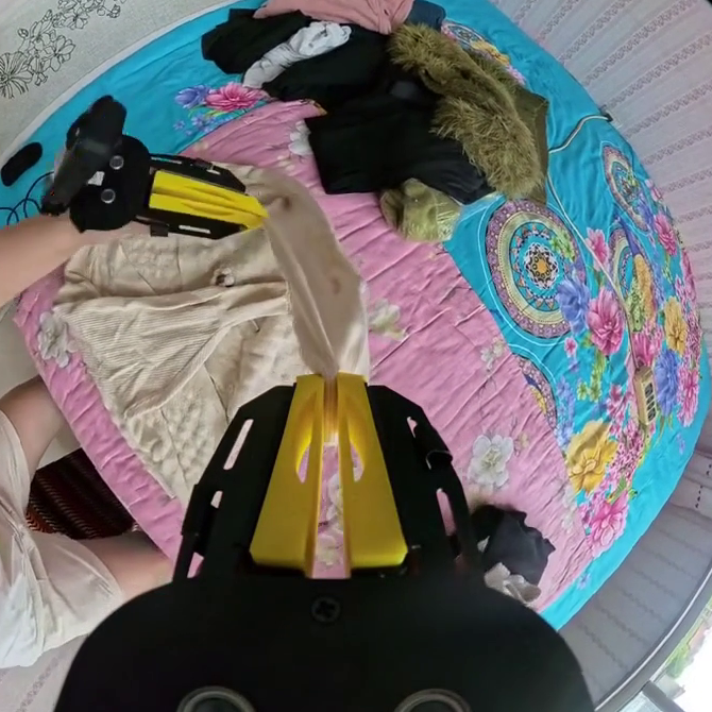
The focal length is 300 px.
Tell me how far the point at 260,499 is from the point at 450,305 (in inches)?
22.64

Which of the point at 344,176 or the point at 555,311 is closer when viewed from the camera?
the point at 344,176

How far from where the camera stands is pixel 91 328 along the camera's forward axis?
16.97 inches

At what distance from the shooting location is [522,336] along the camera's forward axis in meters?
0.619

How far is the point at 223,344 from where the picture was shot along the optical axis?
0.505 metres

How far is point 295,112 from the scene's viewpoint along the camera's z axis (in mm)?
528

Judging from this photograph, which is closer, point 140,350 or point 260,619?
point 260,619

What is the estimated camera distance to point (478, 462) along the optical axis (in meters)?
0.591

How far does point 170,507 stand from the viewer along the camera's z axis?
483mm

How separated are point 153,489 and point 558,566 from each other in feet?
3.727

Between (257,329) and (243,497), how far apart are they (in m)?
0.479

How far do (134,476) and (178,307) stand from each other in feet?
1.194

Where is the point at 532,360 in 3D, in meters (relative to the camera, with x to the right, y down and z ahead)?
(0.412, 0.006, 0.626)

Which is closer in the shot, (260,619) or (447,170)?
(260,619)

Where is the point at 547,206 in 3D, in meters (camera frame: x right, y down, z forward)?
(0.493, -0.379, 0.619)

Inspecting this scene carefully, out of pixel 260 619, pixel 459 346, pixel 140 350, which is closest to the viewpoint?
pixel 260 619

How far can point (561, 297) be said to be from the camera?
2.086 feet

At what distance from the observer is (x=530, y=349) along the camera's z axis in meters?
0.624

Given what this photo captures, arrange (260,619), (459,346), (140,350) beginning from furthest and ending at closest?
(459,346) > (140,350) > (260,619)

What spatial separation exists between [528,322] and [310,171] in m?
0.571

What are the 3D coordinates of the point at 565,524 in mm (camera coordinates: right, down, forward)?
(621, 465, 651)

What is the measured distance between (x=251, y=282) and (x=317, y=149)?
1.009 ft

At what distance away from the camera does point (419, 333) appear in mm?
573
